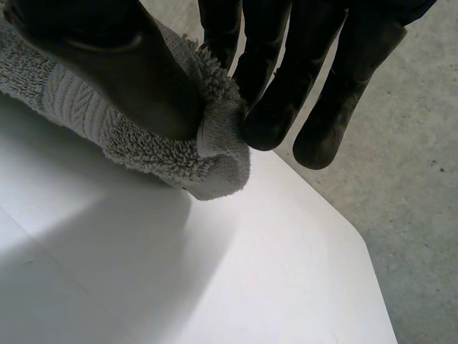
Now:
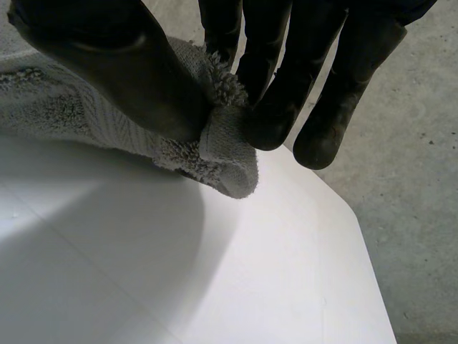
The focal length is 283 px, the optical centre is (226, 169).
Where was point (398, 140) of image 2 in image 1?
[408, 166]
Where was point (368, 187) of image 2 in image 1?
[378, 213]
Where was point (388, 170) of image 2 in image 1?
[397, 197]
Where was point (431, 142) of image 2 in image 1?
[441, 169]
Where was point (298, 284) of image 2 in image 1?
[309, 321]
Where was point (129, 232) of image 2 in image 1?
[142, 270]
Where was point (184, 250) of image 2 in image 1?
[196, 288]
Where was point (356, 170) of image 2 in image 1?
[364, 195]
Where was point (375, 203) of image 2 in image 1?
[384, 229]
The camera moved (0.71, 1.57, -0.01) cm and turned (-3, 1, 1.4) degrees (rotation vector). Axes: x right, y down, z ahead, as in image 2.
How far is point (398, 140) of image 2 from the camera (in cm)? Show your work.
In image 1: (408, 166)
Lens distortion: small
Corrected for the turn = (408, 166) rotated by (3, -1, -1.4) degrees = (401, 147)
Disparity in y = 147 - 140 = 7 px, too small to triangulate
Estimated depth ≈ 58.9 cm
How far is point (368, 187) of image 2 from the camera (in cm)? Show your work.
In image 1: (378, 213)
Lens distortion: small
Corrected for the turn = (378, 213) rotated by (3, -1, -1.4) degrees = (372, 194)
Disparity in y = 194 - 187 = 7 px, too small to triangulate
Estimated depth ≈ 63.7 cm
